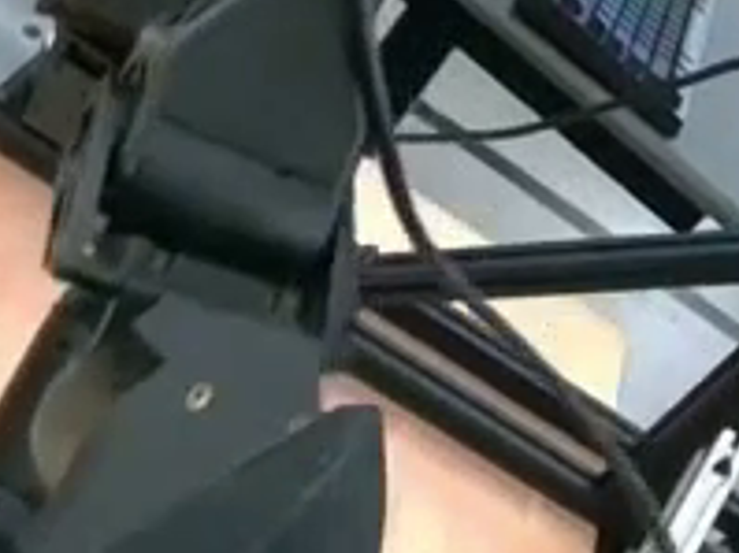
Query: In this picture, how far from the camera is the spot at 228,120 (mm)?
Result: 318 millimeters
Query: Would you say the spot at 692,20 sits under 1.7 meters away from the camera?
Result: yes
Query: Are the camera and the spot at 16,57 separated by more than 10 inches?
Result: yes
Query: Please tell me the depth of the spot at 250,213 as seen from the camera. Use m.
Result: 0.315 meters
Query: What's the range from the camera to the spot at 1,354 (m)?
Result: 0.550 meters
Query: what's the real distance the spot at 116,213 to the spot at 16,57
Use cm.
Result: 35.9 centimeters
